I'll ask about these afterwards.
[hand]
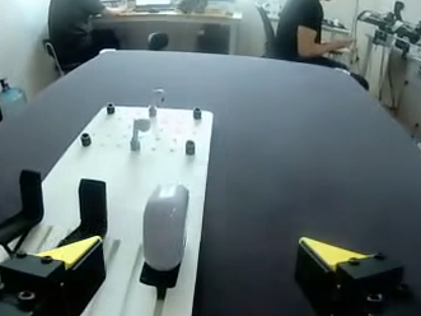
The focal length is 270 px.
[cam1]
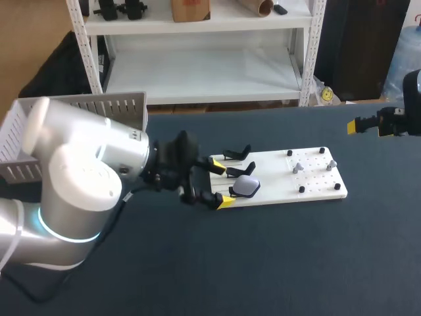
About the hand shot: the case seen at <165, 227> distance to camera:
5.3 inches
